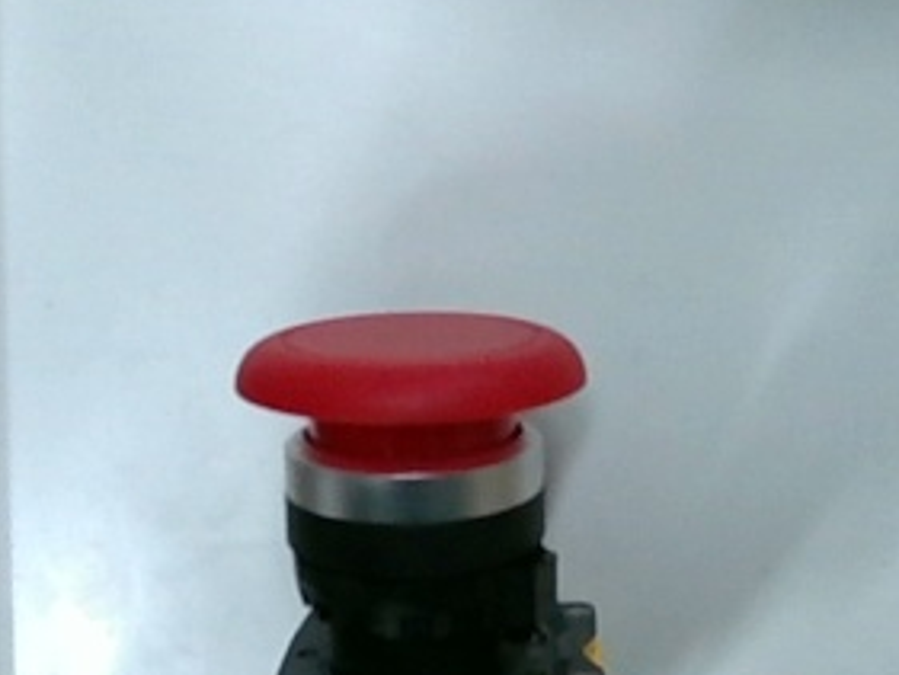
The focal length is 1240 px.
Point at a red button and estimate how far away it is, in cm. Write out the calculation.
Location: (404, 391)
Endpoints: (241, 391), (574, 391)
Size in the image = 574 - 241 = 333 px
True size ≈ 3.8 cm
Distance from the camera = focal length × true size / size in the image = 1240 × 3.8 / 333 = 14.2 cm
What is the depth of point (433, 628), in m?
0.138
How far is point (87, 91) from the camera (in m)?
0.170
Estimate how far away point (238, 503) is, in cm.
18.1
